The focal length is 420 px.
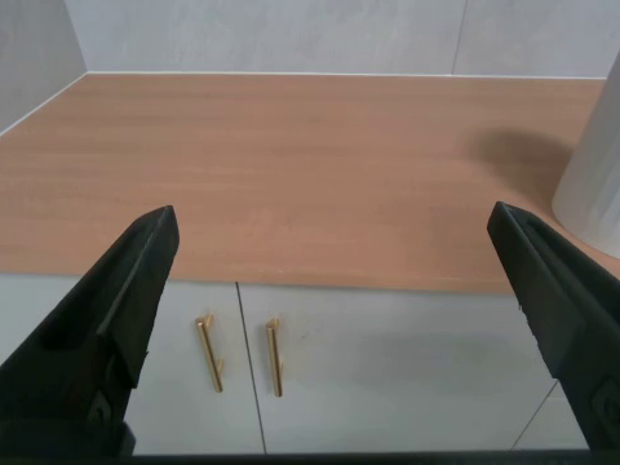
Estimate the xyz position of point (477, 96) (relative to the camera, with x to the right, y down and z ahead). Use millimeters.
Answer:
(315, -256, 796)

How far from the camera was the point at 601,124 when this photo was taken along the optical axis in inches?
16.40

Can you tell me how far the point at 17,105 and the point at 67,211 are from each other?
0.351 metres

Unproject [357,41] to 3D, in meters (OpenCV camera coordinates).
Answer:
(0.095, -0.383, 0.850)

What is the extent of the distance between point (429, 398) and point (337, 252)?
309 millimetres

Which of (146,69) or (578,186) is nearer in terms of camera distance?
(578,186)

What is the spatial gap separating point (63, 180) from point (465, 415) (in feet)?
2.192

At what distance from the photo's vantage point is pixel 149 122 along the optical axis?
0.691m

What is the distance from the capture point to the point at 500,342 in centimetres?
49.4

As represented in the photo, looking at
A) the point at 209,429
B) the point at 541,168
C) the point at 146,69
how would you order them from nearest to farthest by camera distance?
the point at 541,168 < the point at 209,429 < the point at 146,69

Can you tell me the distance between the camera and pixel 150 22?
840mm

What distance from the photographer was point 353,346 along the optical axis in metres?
0.514

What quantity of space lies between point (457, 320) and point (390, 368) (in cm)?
13.4

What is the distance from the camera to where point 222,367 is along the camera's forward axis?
1.874 ft

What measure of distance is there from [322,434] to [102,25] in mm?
897

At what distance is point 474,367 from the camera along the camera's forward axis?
1.763ft

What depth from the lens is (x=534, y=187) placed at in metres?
0.541

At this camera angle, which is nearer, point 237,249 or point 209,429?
point 237,249

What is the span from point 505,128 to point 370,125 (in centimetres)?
21.8

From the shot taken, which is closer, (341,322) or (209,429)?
(341,322)

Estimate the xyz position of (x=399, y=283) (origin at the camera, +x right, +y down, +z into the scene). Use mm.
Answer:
(88, 50, 415)

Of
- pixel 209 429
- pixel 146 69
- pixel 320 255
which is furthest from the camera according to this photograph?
pixel 146 69

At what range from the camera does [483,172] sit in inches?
22.42
